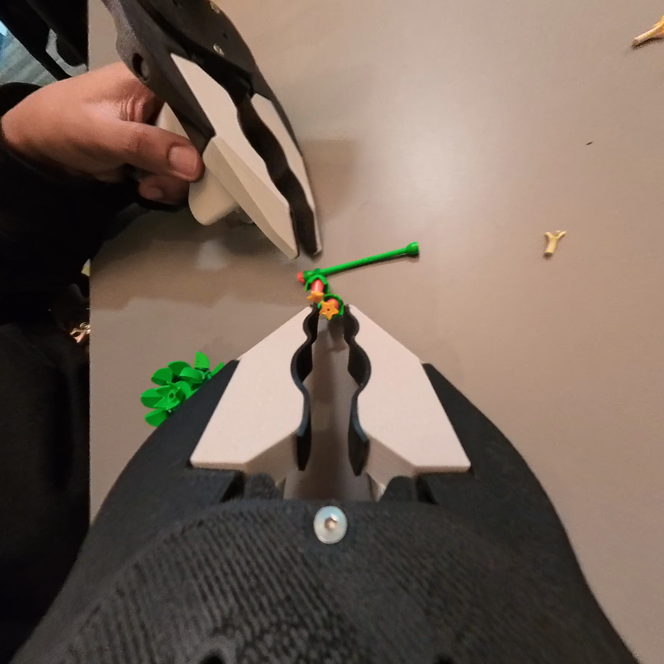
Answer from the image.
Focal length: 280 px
1. I need to know: is the point at (132, 233) nearer the camera than the point at (124, 171) is? (Y/N)
N
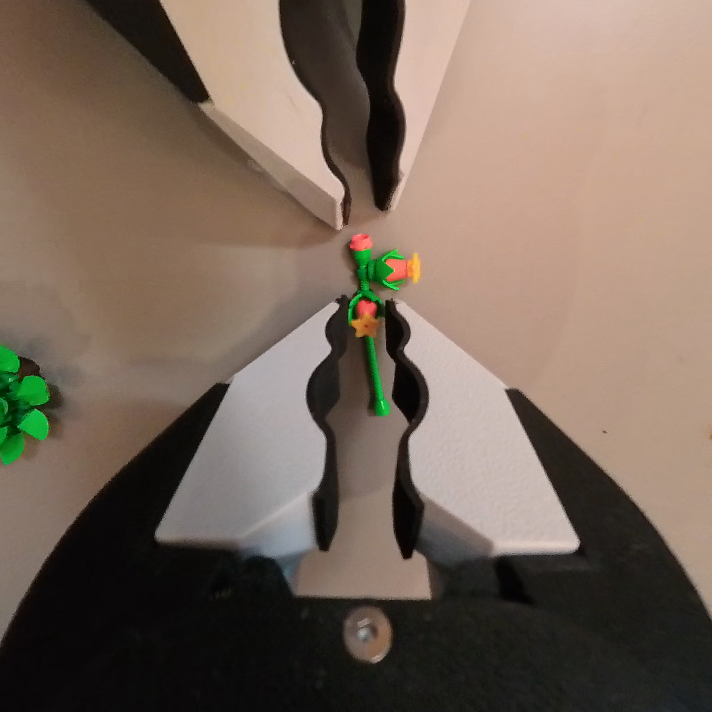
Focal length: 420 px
2. I need to know: is the point at (371, 103) nearer the camera than the point at (16, 109) is? (Y/N)
Y
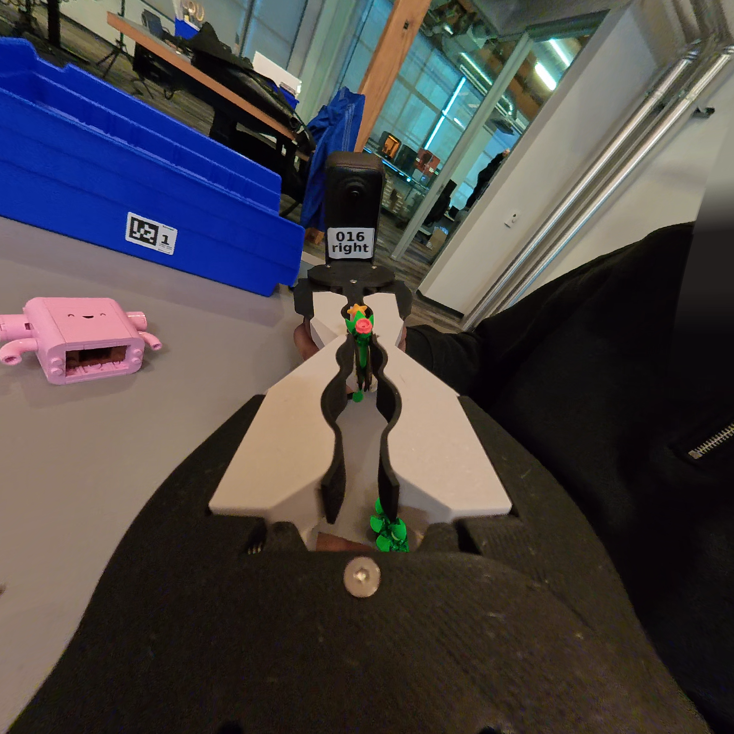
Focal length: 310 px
3. I need to know: is the point at (486, 327) nearer the camera than the point at (338, 13) is? (Y/N)
Y
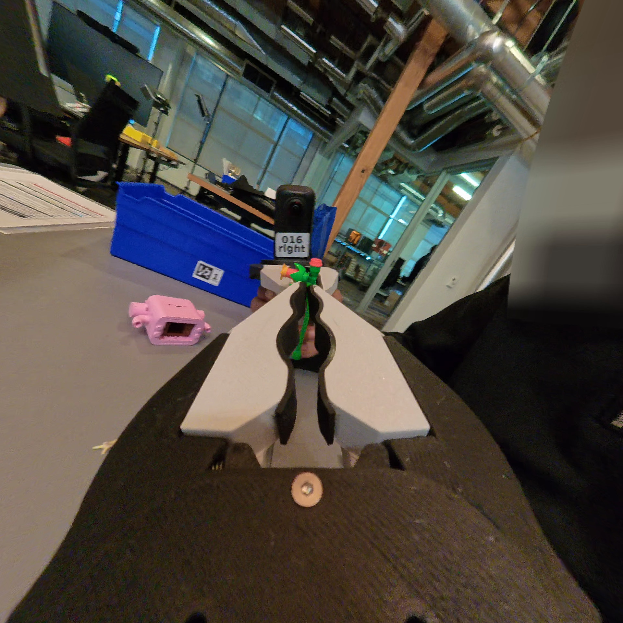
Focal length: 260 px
4. I need to know: is the point at (420, 115) nearer the camera than the point at (351, 395) is? (Y/N)
N
